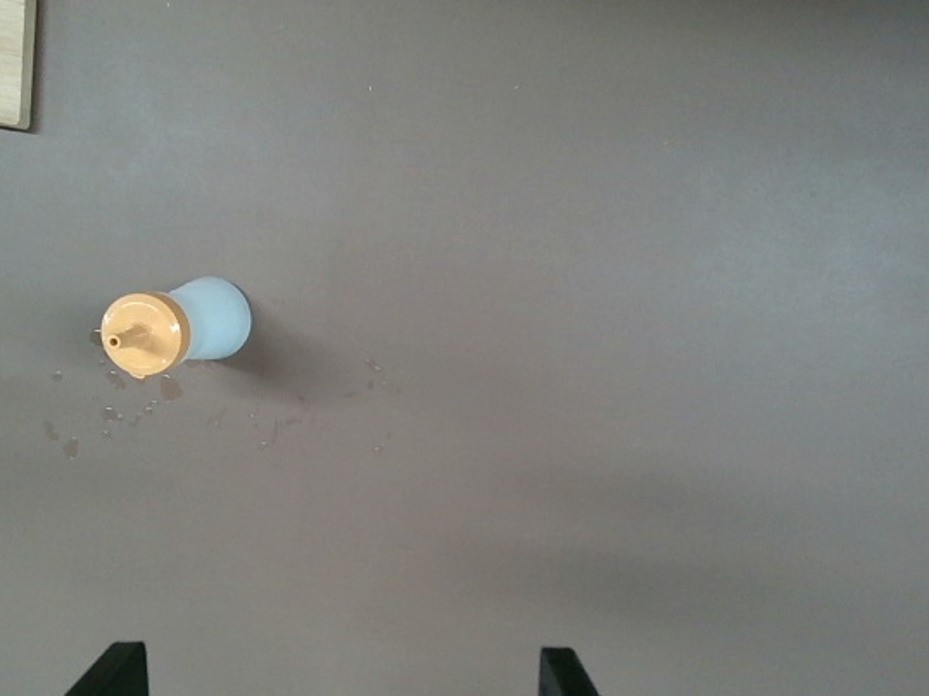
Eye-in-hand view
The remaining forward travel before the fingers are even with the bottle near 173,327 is 27.7 cm.
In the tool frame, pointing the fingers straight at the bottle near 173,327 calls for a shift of 12.7 cm left and 8.6 cm up.
